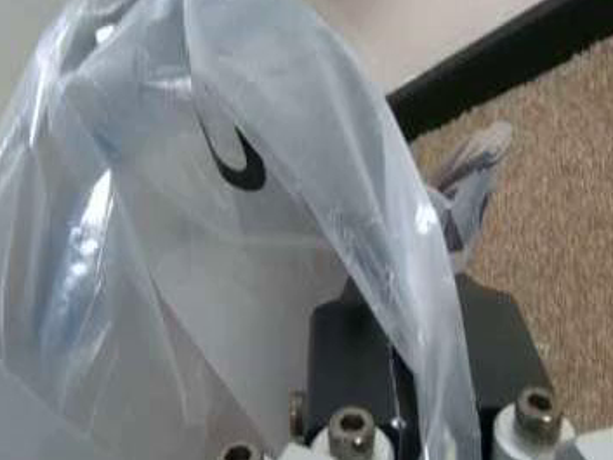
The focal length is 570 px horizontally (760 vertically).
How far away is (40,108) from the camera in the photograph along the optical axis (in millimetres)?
153

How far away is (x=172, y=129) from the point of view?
0.147 metres

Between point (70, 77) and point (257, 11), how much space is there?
5.8 centimetres

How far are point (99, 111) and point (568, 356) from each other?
346 mm

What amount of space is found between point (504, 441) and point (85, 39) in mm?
126

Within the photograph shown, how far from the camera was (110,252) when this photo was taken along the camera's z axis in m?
0.165

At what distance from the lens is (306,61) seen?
0.112 m

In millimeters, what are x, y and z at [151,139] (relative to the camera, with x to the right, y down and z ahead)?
(-40, -17, 151)

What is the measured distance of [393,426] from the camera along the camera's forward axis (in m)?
0.091

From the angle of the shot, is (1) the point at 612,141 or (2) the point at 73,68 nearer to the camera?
(2) the point at 73,68

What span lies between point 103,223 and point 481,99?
1.368ft

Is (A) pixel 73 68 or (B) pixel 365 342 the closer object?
(B) pixel 365 342

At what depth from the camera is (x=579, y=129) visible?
441mm

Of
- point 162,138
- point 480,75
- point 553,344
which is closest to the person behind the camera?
point 162,138

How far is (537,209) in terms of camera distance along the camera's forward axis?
443mm

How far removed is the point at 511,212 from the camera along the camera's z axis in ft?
1.504

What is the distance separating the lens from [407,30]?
48.1 centimetres

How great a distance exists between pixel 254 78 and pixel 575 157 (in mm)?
389

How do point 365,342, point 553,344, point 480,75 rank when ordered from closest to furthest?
point 365,342 → point 553,344 → point 480,75

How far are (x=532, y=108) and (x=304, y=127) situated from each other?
0.420m

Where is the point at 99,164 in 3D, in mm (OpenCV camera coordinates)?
(-56, -13, 158)

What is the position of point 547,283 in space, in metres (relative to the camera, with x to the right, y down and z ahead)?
(0.183, 0.030, 0.415)

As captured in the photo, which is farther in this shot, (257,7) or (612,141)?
(612,141)
